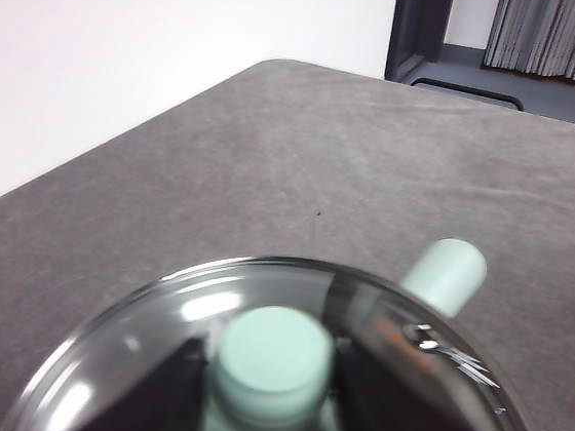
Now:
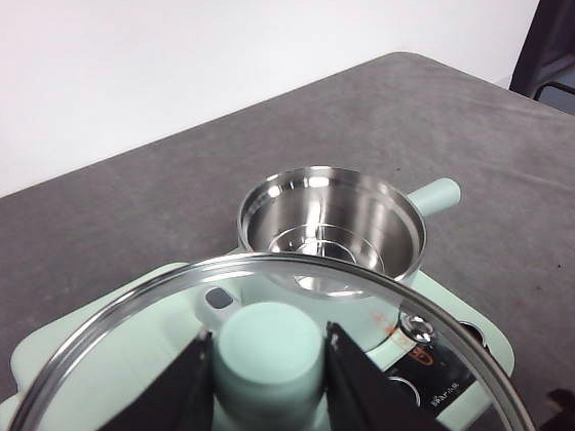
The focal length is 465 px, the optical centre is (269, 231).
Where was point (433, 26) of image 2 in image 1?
[302, 26]
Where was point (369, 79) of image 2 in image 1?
[243, 96]
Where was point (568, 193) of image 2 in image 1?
[541, 203]
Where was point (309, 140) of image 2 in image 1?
[180, 192]
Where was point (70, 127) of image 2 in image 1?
out of view
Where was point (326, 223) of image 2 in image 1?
hidden
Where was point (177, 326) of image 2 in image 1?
out of view
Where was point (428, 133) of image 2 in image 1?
[340, 154]
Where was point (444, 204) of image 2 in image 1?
[457, 292]
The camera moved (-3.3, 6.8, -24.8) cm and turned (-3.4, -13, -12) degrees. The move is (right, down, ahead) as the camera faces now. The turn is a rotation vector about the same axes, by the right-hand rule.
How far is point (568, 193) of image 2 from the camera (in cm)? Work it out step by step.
Same point in image 1: (541, 203)
Lens distortion: small
With the camera's turn undone = (541, 203) rotated by (3.4, 13, 12) degrees = (711, 248)
Parallax in x = 711 − 568 = 143 px
Pixels from centre = 711 − 269 = 442 px
Depth = (focal length × move right − pixels from centre × move ahead) / parallax = (465 × (-3.3) − 442 × (-24.8)) / 143 = (-1534.5 − (-10961.6)) / 143 = 9427.1 / 143 = 65.9 cm
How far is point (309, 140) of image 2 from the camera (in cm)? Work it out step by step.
Same point in image 1: (180, 192)
Lens distortion: small
With the camera's turn undone = (180, 192) rotated by (3.4, 13, 12) degrees = (298, 158)
Parallax in y = 158 − 140 = 18 px
Pixels from centre = 158 − 231 = -73 px
Depth = (focal length × move down − pixels from centre × move ahead) / parallax = (465 × 6.8 − (-73) × (-24.8)) / 18 = (3162 − 1810.4) / 18 = 1351.6 / 18 = 75.1 cm
